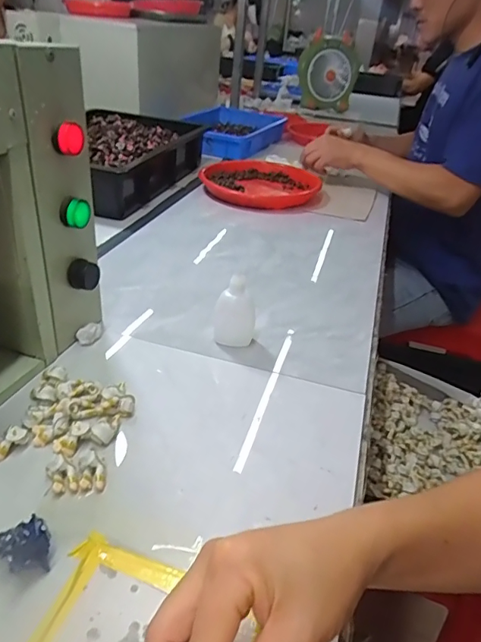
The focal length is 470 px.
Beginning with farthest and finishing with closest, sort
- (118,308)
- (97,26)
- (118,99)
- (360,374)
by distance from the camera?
(118,99) > (97,26) > (118,308) > (360,374)

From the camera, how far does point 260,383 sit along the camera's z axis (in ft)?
1.563

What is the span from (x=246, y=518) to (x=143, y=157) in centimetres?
89.7

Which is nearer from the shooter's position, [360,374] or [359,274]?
[360,374]

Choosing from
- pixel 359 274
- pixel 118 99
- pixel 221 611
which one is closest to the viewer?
pixel 221 611

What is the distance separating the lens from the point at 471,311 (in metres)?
1.177

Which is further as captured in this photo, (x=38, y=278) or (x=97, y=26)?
(x=97, y=26)

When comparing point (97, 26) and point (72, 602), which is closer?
point (72, 602)

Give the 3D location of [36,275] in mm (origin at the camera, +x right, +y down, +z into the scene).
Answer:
(-184, -41, 422)

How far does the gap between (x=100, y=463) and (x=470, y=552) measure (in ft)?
0.855

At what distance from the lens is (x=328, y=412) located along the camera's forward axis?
45.3 cm

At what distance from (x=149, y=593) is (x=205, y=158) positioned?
3.653ft

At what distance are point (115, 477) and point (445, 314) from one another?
100.3cm

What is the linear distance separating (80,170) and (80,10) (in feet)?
3.561

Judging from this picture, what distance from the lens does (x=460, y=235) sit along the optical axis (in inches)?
40.62

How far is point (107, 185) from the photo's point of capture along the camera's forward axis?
0.800 metres

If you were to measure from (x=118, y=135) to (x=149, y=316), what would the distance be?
2.277ft

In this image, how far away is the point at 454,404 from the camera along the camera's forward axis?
0.816 m

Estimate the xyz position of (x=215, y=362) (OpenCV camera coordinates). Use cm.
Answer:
(-2.7, 4.5, 50.3)

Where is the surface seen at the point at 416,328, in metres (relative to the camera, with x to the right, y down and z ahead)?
(0.442, 0.018, 1.177)

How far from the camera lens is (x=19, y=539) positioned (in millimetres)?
292

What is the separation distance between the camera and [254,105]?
1.963 metres

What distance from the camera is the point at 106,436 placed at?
0.387 meters
